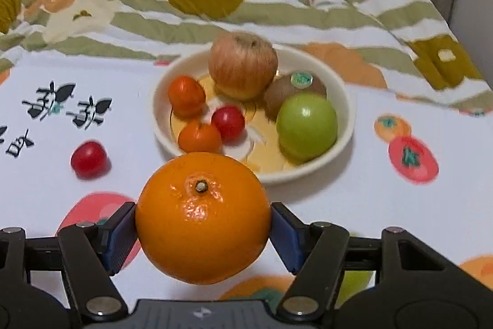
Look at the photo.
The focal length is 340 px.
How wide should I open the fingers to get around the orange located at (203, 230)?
About 5.2 cm, judging by the image.

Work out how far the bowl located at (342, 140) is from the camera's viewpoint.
I'd say 26.5 cm.

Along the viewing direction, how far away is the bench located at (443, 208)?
It's 24.2 cm away.

